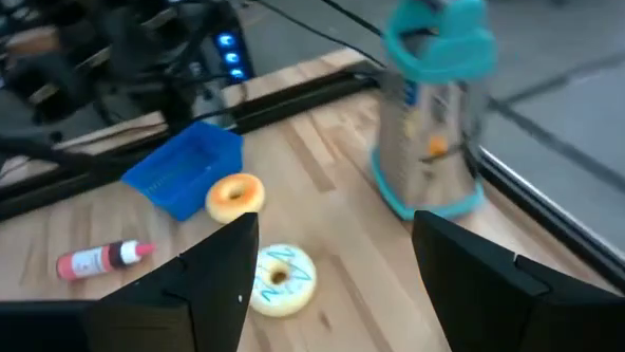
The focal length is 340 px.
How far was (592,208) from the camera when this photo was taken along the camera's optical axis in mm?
1411

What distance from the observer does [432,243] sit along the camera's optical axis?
0.304 ft

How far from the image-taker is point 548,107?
74.24 inches

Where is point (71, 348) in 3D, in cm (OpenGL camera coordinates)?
(-2.4, -1.7, -3.4)

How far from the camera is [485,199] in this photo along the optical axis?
17.48 inches

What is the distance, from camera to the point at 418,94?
32.8cm

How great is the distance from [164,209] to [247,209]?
0.469ft

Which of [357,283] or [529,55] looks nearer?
[357,283]

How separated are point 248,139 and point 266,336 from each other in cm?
34.5

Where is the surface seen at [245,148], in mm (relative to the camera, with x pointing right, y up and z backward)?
(-114, 47, -588)

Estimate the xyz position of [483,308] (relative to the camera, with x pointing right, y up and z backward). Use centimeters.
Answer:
(3.6, -2.8, -7.2)

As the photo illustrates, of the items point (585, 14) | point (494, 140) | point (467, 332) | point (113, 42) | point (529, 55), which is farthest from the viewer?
point (585, 14)

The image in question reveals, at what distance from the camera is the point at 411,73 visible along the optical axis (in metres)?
0.318

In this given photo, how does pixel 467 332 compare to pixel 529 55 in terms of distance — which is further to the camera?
pixel 529 55

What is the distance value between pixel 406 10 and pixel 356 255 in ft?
0.905

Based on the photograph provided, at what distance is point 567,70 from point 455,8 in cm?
238.5

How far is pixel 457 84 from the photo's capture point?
0.311 meters

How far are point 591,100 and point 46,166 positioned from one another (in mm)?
2406

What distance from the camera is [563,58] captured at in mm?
2178

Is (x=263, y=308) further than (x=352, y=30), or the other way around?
(x=352, y=30)

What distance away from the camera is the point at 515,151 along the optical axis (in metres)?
1.689

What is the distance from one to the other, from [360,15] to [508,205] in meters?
2.876

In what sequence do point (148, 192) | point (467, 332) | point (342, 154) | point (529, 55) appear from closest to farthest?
point (467, 332) < point (148, 192) < point (342, 154) < point (529, 55)
